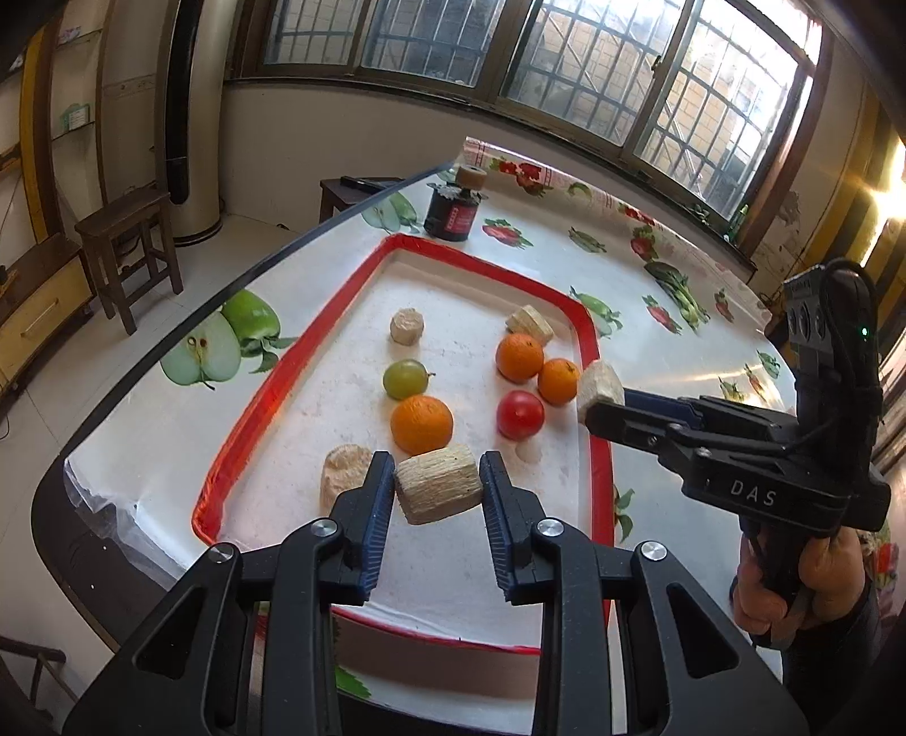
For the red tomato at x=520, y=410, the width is 0.03 metres.
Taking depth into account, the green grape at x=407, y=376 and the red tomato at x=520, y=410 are 0.07 metres apart.
